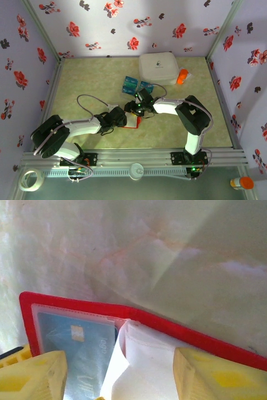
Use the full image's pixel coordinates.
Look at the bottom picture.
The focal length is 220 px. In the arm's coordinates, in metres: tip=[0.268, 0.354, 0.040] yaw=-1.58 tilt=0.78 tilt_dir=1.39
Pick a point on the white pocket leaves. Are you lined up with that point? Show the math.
White pocket leaves: pixel (159, 369)
Spot straight below the gripper: (140, 345)
Error right in the image: about 0.009 m
Error up in the image: about -0.010 m
Image right, in the arm's axes = (cos(yaw), sin(yaw)) = (cos(-1.58), sin(-1.58)) = (-0.009, -1.000)
Image up, in the arm's axes = (-sin(yaw), cos(yaw)) = (1.000, -0.009)
Move = error right * image right + error up * image up = 0.009 * (-0.009, -1.000) + (-0.010) * (1.000, -0.009) = (-0.010, -0.009) m
Goal = tip + move = (0.268, 0.354) + (-0.010, -0.009) = (0.258, 0.345) m
Distance to move = sqrt((-0.010)^2 + (-0.009)^2) = 0.013 m
Lined up (within 0.02 m)? 0.013 < 0.02, so yes
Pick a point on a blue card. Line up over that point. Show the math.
Blue card: pixel (75, 348)
Spot straight below the gripper: (140, 345)
Error right in the image: about -0.046 m
Error up in the image: about -0.021 m
Image right, in the arm's axes = (cos(yaw), sin(yaw)) = (cos(-1.58), sin(-1.58)) = (-0.009, -1.000)
Image up, in the arm's axes = (-sin(yaw), cos(yaw)) = (1.000, -0.009)
Move = error right * image right + error up * image up = -0.046 * (-0.009, -1.000) + (-0.021) * (1.000, -0.009) = (-0.021, 0.046) m
Goal = tip + move = (0.268, 0.354) + (-0.021, 0.046) = (0.247, 0.400) m
Distance to move = sqrt((-0.021)^2 + 0.046^2) = 0.051 m
Already lined up (within 0.02 m)? 0.051 >= 0.02, so no
